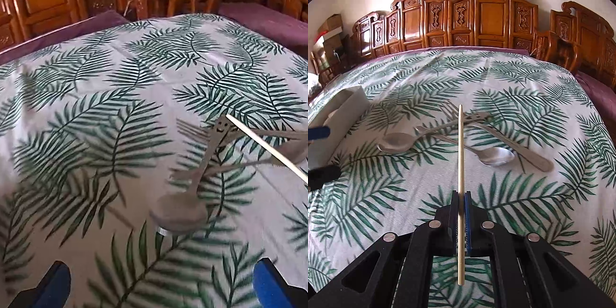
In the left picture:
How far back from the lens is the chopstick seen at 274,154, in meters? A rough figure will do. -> Around 0.23 m.
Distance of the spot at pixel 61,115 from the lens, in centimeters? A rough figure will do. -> Around 31 cm.
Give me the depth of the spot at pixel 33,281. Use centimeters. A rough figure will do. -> Around 16 cm.
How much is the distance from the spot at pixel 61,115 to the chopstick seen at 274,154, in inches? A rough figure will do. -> Around 10 in.
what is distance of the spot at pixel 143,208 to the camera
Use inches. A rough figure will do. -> Around 8 in.
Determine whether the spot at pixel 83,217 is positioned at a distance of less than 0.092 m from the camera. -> No.
